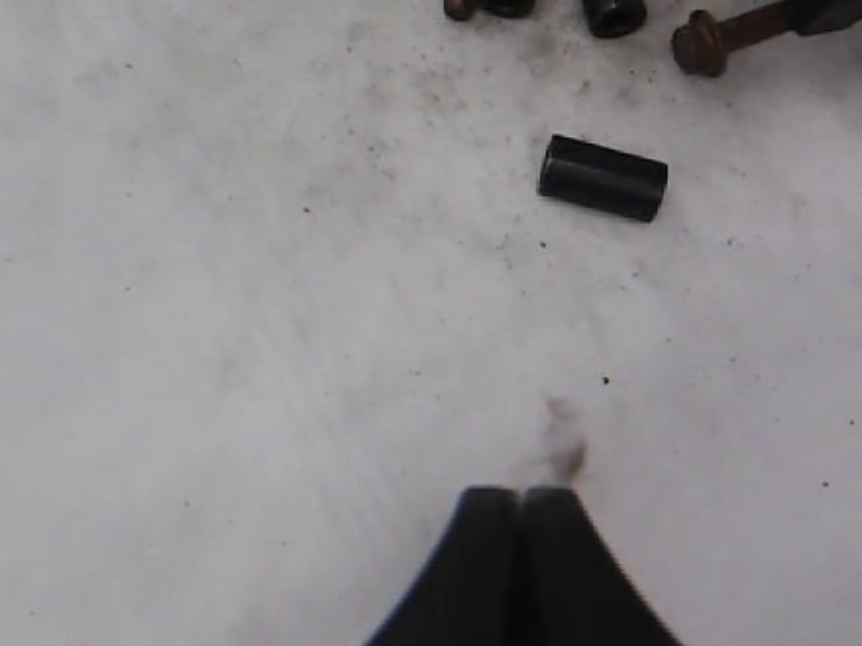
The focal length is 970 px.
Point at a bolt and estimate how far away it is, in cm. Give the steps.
Pixel: (705, 42)
Opposite edges: (674, 48), (781, 34)
Size in the image = √((781 - 674)² + (48 - 34)²) = 108 px
True size ≈ 3.1 cm
Depth = focal length × true size / size in the image = 970 × 3.1 / 108 = 27.8 cm
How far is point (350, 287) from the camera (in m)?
0.262
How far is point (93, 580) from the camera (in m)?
0.231
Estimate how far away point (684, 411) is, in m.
0.262
